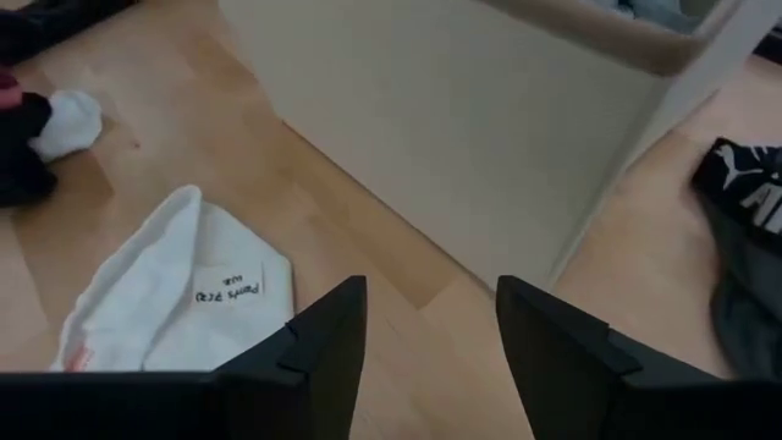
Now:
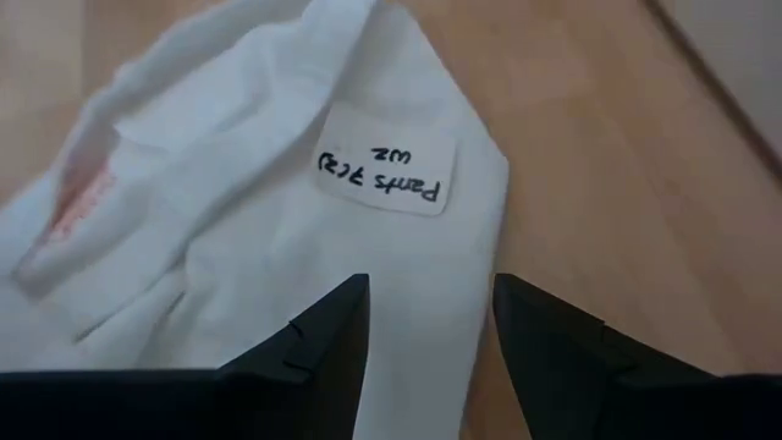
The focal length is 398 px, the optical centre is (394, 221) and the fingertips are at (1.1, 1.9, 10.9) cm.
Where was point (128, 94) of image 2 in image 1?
[86, 309]
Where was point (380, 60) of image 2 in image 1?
[213, 236]
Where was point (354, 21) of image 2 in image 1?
[192, 223]
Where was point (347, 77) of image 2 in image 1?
[201, 252]
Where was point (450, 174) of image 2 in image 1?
[261, 276]
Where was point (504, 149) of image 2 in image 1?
[284, 254]
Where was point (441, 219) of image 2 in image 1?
[263, 300]
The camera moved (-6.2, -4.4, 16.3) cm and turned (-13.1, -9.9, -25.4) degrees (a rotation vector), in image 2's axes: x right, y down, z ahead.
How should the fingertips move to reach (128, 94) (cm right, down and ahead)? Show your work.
In image 1: (86, 309)
Lens distortion: too large to triangulate
Depth ≈ 16.5 cm
Right of the camera ≈ -11.2 cm
Down from the camera ≈ -5.3 cm
Offset = (right, down, depth) - fingertips = (-11.2, -5.3, 16.5) - (1.1, 1.9, 10.9) = (-12.3, -7.2, 5.6) cm
Between the fingers? no
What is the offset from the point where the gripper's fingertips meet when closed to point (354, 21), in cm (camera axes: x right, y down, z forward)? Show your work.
In image 1: (192, 223)
Lens distortion: too large to triangulate
Depth ≈ 16.1 cm
Right of the camera = (x - centre x) * depth / focal length = (354 - 394) * 16.1 / 398 = -1.6 cm
Down from the camera = (y - centre y) * depth / focal length = (21 - 221) * 16.1 / 398 = -8.1 cm
Offset = (right, down, depth) - fingertips = (-1.6, -8.1, 16.1) - (1.1, 1.9, 10.9) = (-2.7, -10.0, 5.2) cm
Between the fingers? no
